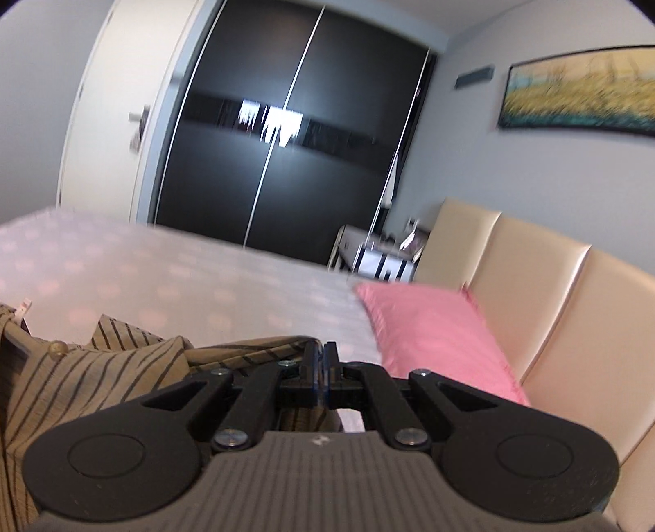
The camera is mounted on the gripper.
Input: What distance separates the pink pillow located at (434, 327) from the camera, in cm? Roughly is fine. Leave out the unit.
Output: 80
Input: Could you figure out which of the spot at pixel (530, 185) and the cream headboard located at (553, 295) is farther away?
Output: spot at pixel (530, 185)
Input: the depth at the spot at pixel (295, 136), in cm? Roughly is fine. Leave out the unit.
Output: 202
